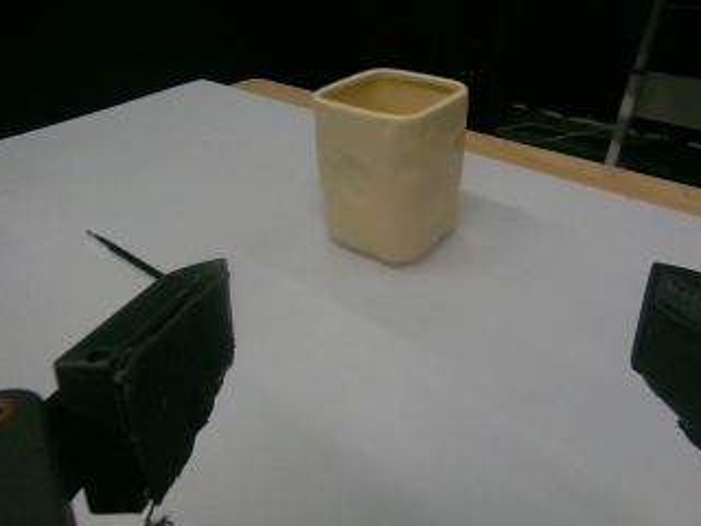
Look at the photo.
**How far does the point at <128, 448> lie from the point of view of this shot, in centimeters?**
6.6 centimeters

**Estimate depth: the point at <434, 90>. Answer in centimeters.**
32.8 centimeters

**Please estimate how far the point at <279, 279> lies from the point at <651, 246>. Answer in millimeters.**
277 millimeters

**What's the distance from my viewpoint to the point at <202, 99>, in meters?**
0.641 meters

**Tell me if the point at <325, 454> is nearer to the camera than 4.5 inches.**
no

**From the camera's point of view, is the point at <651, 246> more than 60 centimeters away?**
no

